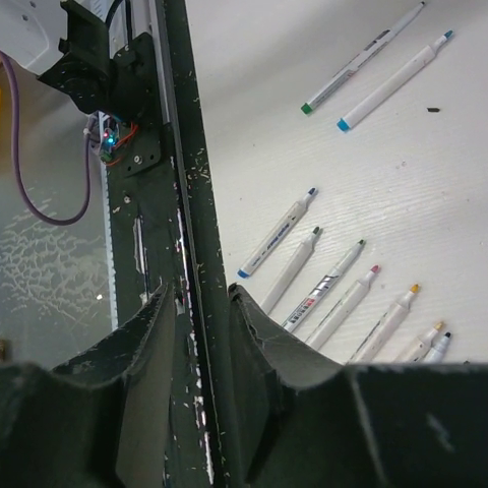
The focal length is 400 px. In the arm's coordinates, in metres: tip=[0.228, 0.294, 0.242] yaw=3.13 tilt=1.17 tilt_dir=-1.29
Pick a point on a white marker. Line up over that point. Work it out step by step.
White marker: at (415, 65)
Where the gripper would land: (354, 306)
Gap right in the picture ≈ 0.066 m
Gap up in the picture ≈ 0.201 m
Picture right, in the arm's axes = (cos(yaw), sin(yaw)) = (cos(3.13), sin(3.13)) = (-1.000, 0.012)
Picture up, in the arm's axes = (-sin(yaw), cos(yaw)) = (-0.012, -1.000)
Move = gap right × picture right + gap up × picture up = 0.066 × (-1.000, 0.012) + 0.201 × (-0.012, -1.000) = (-0.068, -0.200) m
Target = tip + move = (0.228, 0.294) + (-0.068, -0.200) = (0.160, 0.094) m
Length of the move = √((-0.068)² + (-0.200)²) = 0.211 m
Lined up to begin with (within 0.02 m)? 0.211 ≥ 0.02, so no
